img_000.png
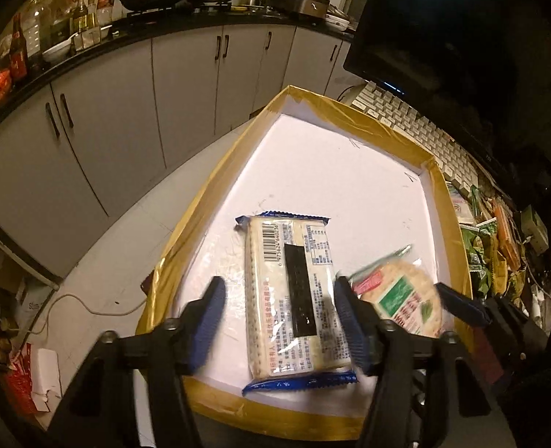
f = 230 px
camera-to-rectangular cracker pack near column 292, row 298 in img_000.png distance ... 5 inches
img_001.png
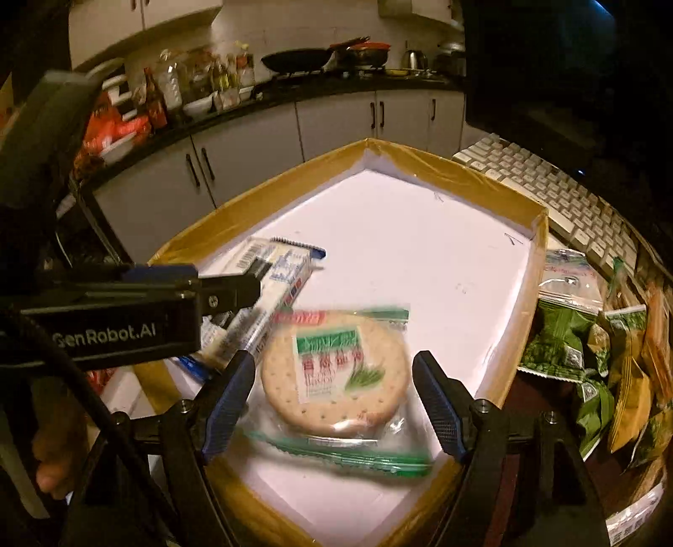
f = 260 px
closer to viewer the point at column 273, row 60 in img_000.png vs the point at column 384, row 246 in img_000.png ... The point at column 384, row 246 in img_000.png
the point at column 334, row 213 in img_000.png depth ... 7 inches
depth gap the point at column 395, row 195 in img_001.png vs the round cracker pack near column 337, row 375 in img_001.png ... 6 inches
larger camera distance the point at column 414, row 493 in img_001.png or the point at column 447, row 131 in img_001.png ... The point at column 447, row 131 in img_001.png
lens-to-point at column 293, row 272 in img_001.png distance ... 6 inches
